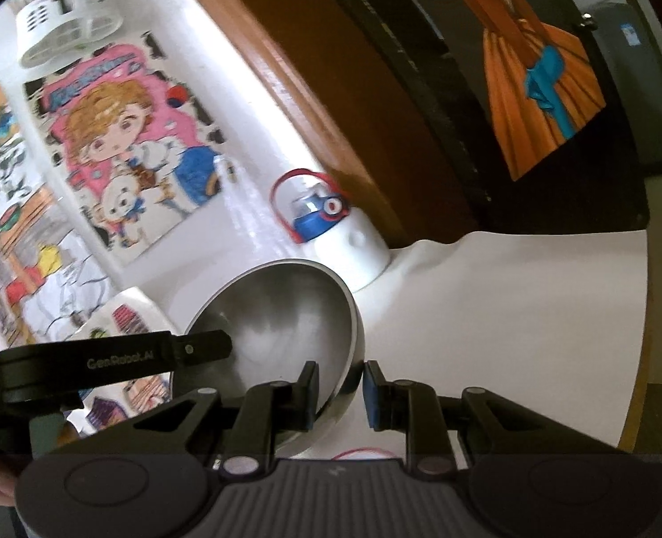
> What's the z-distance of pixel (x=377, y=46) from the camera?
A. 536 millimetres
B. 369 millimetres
A
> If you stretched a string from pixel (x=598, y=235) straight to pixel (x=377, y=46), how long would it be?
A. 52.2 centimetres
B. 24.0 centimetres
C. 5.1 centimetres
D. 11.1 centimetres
A
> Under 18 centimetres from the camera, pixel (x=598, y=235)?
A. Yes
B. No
B
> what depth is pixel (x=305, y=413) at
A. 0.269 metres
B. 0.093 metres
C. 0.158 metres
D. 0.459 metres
B
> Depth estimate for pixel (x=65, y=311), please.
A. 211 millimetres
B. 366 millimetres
B
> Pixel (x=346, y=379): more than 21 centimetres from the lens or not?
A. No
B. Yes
A
